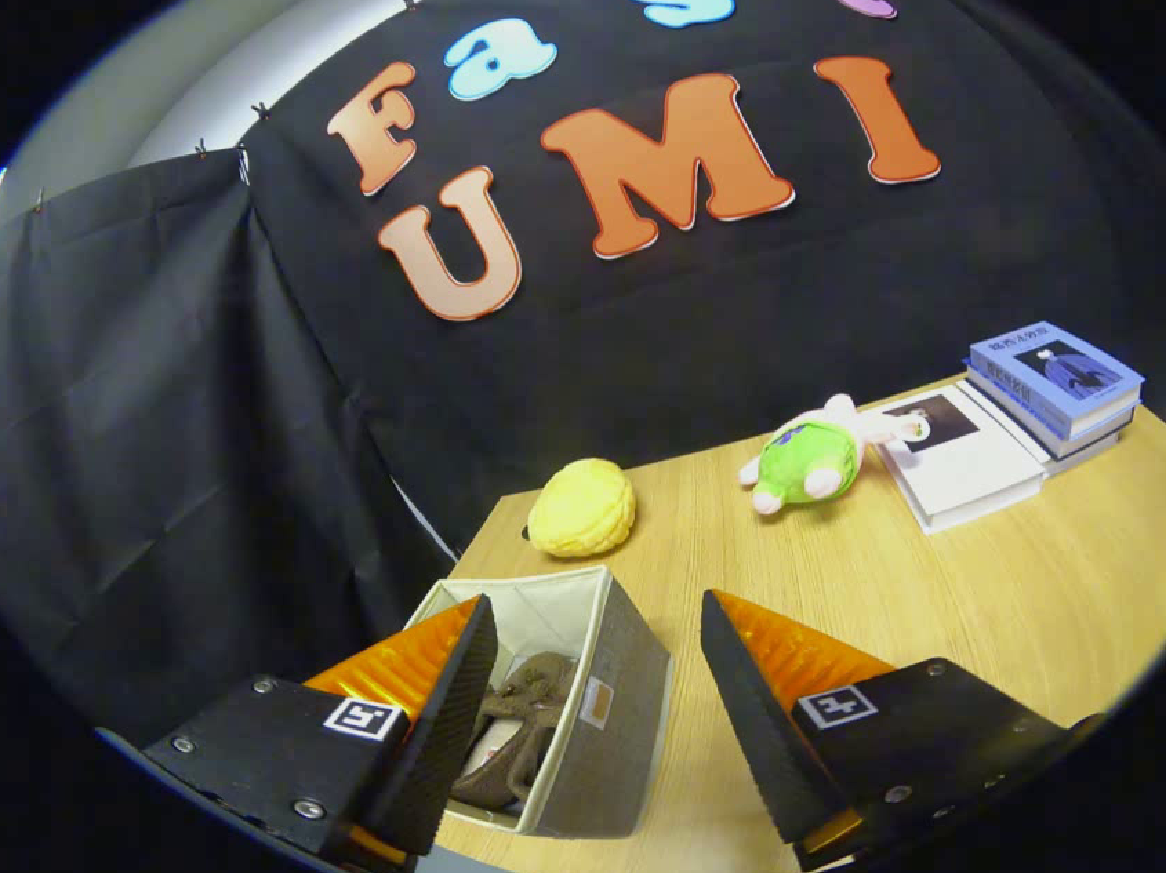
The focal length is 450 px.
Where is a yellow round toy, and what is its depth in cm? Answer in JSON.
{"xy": [581, 506], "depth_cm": 57.5}
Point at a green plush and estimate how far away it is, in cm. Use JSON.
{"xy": [809, 458], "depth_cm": 44.8}
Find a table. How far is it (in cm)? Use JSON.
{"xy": [940, 589], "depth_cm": 29.3}
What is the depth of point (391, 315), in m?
0.90
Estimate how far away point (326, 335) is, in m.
0.97
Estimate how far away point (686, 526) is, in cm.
56.5
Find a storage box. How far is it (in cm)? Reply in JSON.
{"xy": [581, 713], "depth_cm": 20.9}
